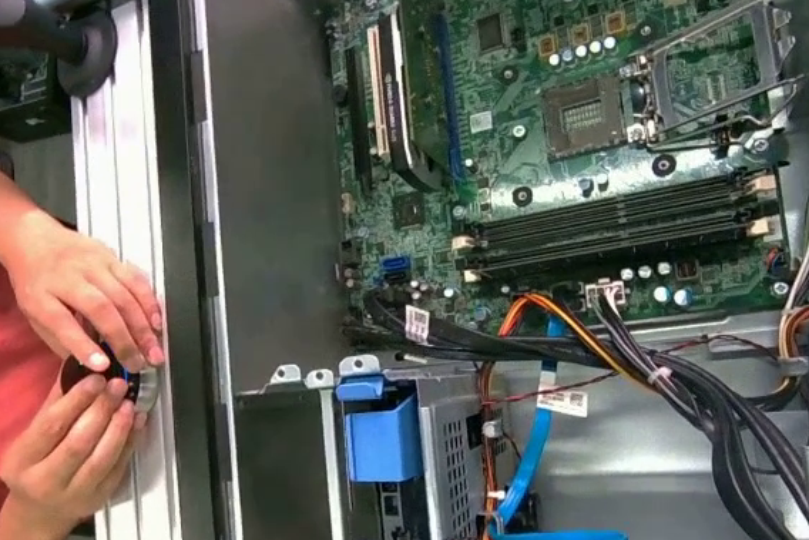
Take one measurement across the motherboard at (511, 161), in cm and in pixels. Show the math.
Real span ≈ 25.0 cm
Endpoints: (340, 165), (779, 157)
Span in the image = √((779 - 340)² + (165 - 157)²) = 439 px
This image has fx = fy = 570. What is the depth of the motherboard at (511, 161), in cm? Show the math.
Depth = focal length · real span / span in the image = 570 · 25.0 / 439 = 32.5 cm
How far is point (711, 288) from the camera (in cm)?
28.6
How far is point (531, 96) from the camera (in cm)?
33.0
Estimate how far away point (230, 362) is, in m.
0.23
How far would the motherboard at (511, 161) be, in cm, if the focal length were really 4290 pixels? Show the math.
Depth = focal length · real span / span in the image = 4290 · 25.0 / 439 = 244.3 cm
